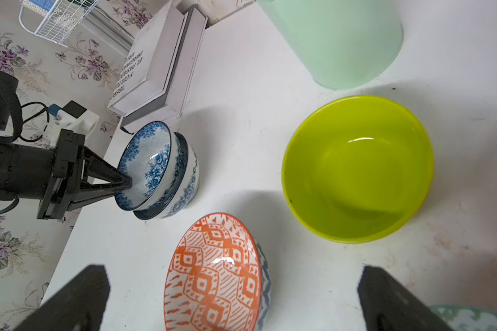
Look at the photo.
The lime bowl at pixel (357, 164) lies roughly 18.6 centimeters from the fingertips.
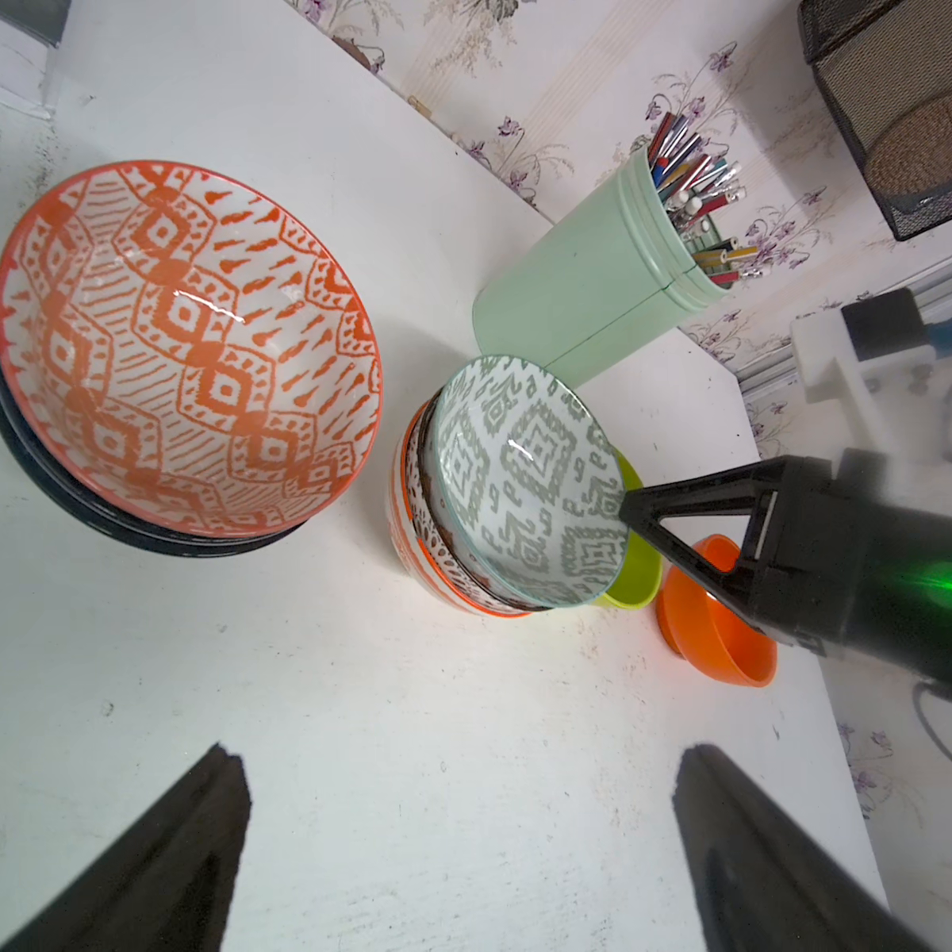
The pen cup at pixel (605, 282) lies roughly 30.2 centimeters from the fingertips.
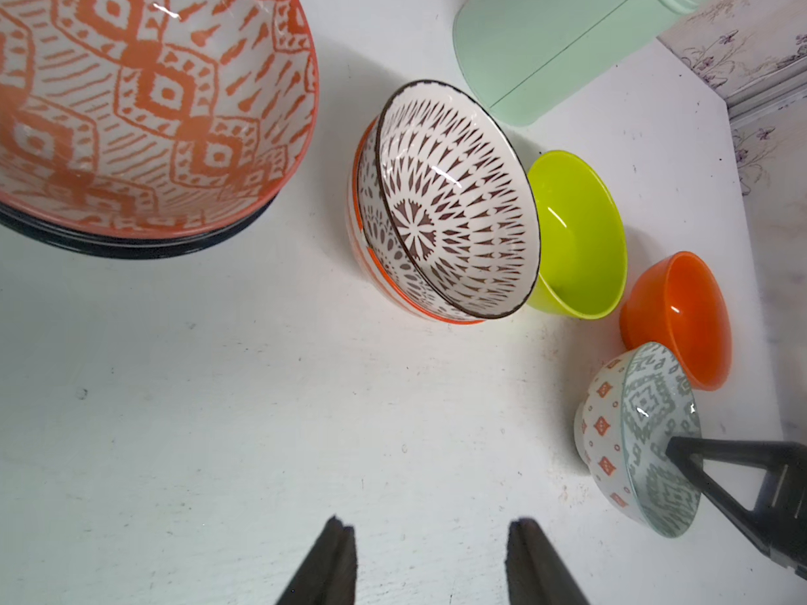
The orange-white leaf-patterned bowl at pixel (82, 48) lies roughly 19.7 centimeters from the fingertips.
